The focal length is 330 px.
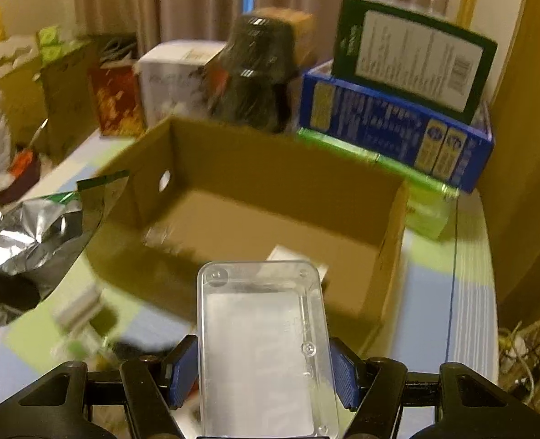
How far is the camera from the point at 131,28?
47.36 inches

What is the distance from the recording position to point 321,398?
11.6 cm

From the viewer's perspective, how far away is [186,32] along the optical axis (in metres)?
1.149

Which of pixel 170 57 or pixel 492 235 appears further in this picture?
pixel 492 235

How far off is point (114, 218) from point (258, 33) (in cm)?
31.4

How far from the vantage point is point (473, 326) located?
38.4 centimetres

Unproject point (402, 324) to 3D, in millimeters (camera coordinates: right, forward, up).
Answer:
(165, 384, -126)

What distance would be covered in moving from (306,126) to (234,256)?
0.224m

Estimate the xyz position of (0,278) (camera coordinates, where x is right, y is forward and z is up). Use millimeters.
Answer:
(-153, 147, -28)

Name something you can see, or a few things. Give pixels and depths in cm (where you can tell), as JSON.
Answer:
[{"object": "cardboard box", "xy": [391, 266], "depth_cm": 29.3}, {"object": "foil bag", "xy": [32, 234], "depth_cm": 16.2}, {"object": "clear plastic case", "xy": [264, 339]}]

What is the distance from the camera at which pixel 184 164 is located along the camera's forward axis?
503 millimetres

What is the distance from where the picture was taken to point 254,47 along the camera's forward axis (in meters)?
0.433

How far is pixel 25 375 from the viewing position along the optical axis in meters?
0.292

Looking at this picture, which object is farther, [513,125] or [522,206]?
[522,206]

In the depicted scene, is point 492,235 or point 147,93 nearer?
point 147,93

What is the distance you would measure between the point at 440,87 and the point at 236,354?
0.407 m

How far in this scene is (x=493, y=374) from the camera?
0.332 meters

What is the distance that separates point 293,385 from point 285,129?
47.0 centimetres
